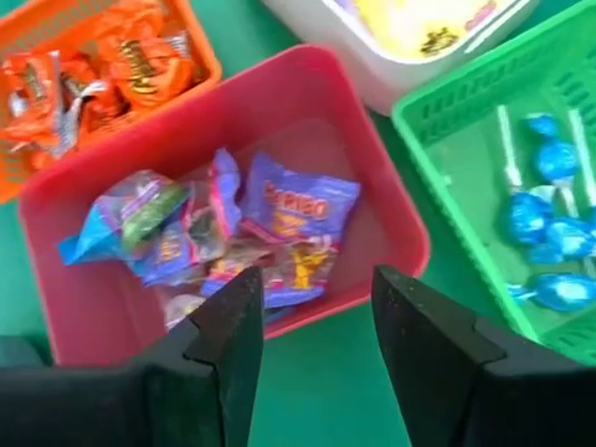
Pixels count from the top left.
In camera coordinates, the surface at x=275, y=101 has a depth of 0.23 meters.
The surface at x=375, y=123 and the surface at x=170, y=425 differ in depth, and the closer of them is the surface at x=170, y=425.
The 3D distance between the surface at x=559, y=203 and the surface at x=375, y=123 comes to 0.11 meters.
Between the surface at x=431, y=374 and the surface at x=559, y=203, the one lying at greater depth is the surface at x=559, y=203.
